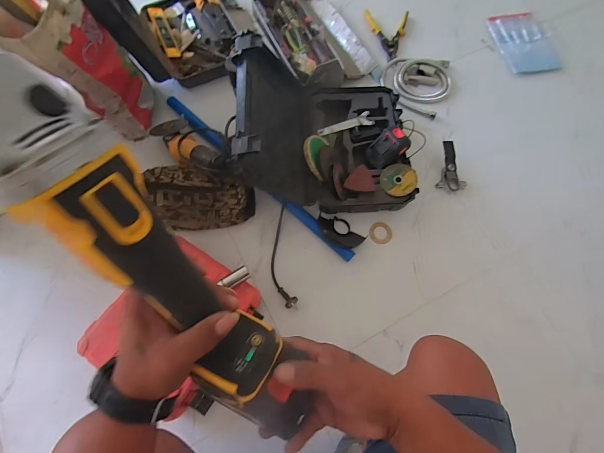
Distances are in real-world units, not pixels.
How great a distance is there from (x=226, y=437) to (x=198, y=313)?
56.8 centimetres

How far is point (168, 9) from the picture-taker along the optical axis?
1039 millimetres

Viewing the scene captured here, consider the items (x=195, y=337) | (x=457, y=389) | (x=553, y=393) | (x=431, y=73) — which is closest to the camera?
(x=195, y=337)

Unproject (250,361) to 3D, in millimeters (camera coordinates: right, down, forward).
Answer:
(-47, 124, 293)

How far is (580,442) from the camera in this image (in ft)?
2.39

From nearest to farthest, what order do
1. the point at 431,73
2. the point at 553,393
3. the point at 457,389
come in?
the point at 457,389 → the point at 553,393 → the point at 431,73

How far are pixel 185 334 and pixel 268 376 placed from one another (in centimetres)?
9.2

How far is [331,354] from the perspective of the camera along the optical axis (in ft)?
1.09

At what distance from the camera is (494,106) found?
0.90m

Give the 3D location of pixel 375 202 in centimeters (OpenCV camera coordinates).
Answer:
(18.8, -6.0, 81.7)

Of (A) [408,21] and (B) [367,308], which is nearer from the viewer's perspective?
(B) [367,308]

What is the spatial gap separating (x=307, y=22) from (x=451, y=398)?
106.0 centimetres

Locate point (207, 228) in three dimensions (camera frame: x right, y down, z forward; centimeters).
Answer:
(-23.9, 0.5, 80.7)

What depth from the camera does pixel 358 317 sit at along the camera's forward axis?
0.77 metres

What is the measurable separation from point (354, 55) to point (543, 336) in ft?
3.15

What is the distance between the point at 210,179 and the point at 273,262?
10.18 inches

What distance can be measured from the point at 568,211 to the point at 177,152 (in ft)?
3.59

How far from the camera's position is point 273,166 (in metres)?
0.75

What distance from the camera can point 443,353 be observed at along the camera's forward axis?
0.47 meters

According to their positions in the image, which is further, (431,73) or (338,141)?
(431,73)

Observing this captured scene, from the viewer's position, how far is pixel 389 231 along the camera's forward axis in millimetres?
849

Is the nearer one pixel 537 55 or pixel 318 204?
pixel 318 204

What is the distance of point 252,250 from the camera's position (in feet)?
2.69
